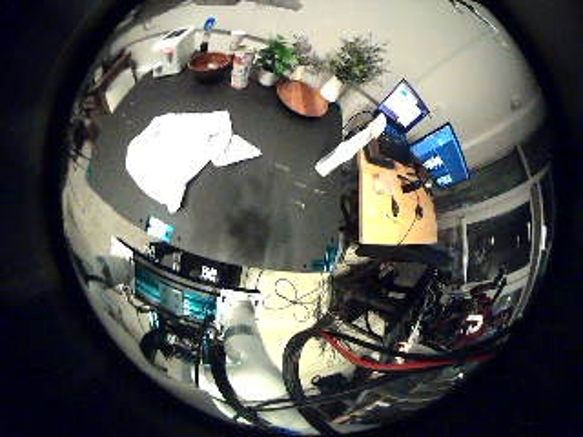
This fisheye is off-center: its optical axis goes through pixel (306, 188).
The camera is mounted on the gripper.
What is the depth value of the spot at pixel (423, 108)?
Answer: 59.8 centimeters.
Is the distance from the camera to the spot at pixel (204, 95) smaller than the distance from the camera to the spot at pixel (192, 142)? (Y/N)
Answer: N.
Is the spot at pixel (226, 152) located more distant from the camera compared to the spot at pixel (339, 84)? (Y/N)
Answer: N.
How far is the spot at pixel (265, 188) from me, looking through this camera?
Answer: 40.6 centimeters.
